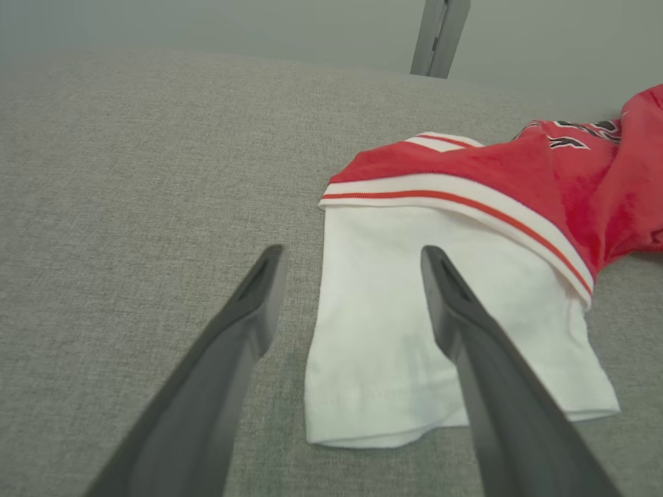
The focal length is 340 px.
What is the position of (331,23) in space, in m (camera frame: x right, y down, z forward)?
(0.000, -0.399, 0.575)

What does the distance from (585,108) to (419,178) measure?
0.921 feet

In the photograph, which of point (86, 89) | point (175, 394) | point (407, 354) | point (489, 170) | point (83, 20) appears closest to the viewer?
point (175, 394)

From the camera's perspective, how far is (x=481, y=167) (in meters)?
0.172

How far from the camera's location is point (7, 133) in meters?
0.229

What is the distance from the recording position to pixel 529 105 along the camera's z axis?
1.029 ft

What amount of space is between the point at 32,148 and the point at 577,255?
0.329m

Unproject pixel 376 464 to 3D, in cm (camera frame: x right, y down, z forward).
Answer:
(1.7, 8.0, 12.4)

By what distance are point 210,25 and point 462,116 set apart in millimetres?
528

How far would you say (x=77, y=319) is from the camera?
14.8cm

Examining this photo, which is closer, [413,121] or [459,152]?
[459,152]

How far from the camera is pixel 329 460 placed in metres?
0.124

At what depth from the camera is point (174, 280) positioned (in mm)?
161

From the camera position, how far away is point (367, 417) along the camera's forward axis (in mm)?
131

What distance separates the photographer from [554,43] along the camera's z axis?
586mm

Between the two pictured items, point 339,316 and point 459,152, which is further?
point 459,152

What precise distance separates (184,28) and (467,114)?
56.1 centimetres

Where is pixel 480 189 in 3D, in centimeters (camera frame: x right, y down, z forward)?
(7.4, -2.9, 16.2)

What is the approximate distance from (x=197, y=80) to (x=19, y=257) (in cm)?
20.2

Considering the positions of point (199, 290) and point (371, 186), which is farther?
point (371, 186)

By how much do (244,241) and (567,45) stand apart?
74.6 cm

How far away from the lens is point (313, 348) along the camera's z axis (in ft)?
0.477

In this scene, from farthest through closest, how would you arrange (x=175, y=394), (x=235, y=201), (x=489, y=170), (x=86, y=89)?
1. (x=86, y=89)
2. (x=235, y=201)
3. (x=489, y=170)
4. (x=175, y=394)
